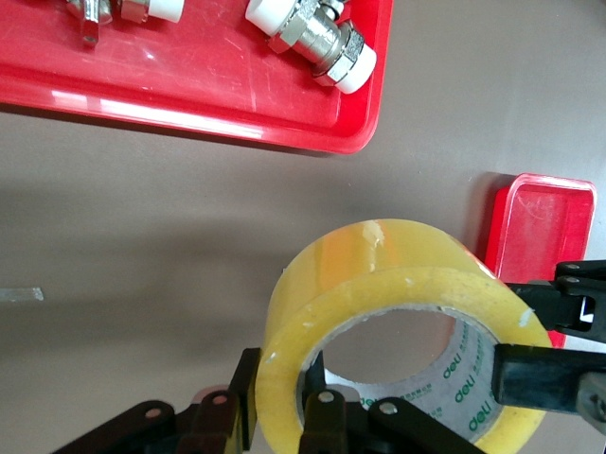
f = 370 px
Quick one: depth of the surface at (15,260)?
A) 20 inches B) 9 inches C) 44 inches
B
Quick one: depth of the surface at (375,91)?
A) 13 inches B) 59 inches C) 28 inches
A
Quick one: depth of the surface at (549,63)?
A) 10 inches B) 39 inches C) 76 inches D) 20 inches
D
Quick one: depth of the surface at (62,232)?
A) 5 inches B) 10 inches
B
